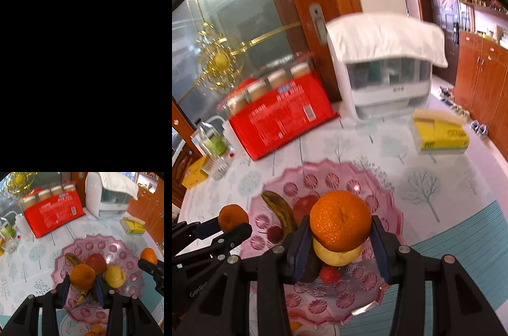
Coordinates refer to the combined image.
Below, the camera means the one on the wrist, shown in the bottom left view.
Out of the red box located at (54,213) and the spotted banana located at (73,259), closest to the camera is the spotted banana.
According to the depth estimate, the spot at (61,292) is 7.6cm from the camera.
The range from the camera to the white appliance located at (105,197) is 28.0cm.
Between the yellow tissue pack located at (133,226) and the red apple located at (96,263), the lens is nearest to the red apple.
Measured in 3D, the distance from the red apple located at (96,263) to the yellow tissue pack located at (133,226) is 31.1cm.
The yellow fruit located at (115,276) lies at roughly 18.4cm from the camera.
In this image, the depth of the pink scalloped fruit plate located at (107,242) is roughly 25.9cm.
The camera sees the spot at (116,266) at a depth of 19.8cm.
